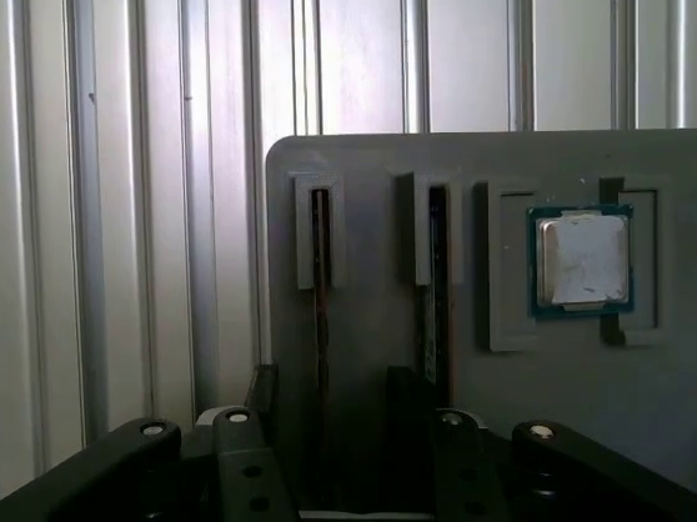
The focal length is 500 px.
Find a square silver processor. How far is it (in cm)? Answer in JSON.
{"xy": [582, 246], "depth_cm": 16.3}
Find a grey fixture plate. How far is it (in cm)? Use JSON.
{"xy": [616, 379], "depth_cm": 17.7}
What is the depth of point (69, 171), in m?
0.17
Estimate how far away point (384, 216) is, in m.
0.17
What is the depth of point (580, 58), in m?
0.18
